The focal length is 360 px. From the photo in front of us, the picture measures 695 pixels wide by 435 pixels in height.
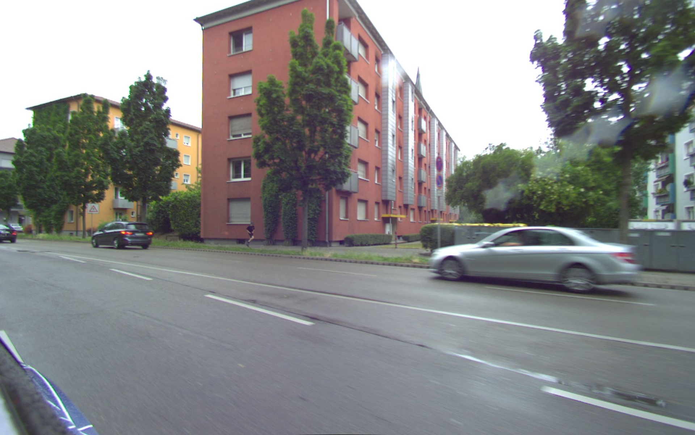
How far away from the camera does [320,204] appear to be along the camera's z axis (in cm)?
2105

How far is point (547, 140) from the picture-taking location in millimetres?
33347

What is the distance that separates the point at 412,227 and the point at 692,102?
28.4 meters

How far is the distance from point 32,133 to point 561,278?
1830 inches

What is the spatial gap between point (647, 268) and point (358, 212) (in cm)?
1840

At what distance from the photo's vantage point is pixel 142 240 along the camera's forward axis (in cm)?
1983

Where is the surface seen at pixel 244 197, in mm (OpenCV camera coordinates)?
(-6323, -1203, 23435)

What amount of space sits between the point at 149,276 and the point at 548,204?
62.4ft

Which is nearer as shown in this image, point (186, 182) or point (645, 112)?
point (645, 112)

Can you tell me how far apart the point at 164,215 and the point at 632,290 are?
31.1 meters

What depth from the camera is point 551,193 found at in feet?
63.4

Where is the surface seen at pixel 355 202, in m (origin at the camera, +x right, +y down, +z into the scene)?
(0.89, -0.92, 23.73)

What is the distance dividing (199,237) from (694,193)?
39.2 meters

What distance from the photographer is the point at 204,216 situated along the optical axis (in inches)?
980

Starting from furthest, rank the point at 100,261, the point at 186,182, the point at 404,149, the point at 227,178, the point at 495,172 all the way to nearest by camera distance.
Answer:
1. the point at 186,182
2. the point at 404,149
3. the point at 227,178
4. the point at 495,172
5. the point at 100,261

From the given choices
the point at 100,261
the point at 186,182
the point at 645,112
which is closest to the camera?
the point at 645,112

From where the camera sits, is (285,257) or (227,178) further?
(227,178)

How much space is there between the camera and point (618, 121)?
377 inches

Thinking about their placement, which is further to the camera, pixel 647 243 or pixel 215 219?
pixel 215 219

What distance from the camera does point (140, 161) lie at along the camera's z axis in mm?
23728

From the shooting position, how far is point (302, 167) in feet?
60.0

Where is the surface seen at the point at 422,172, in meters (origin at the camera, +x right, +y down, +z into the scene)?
(8.75, -4.68, 39.37)

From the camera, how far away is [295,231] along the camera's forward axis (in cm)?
2163
